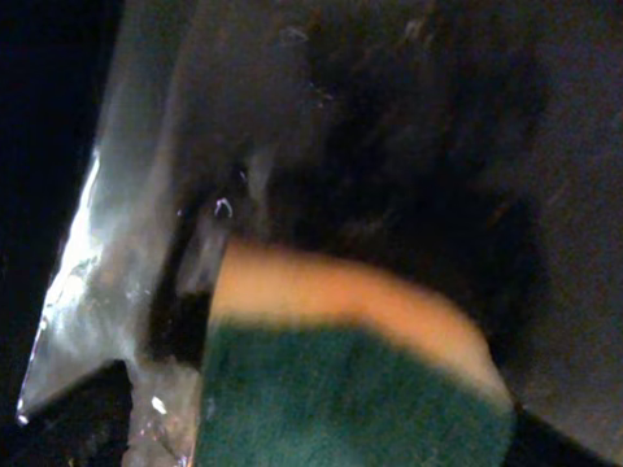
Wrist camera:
How far off is pixel 200,196 from whoever took this picture in mm? A rough figure will do. Tell me briefly.
Roughly 84 mm from the viewpoint.
Has pixel 304,326 got more than 30 mm of space between it and the camera? (yes/no)
yes
whats closer to the camera pixel 593,439 or pixel 413,363
Tell me briefly.
Pixel 413,363, I think.
Is pixel 195,343 less than 48 mm away from where the picture was taken? (yes/no)
no
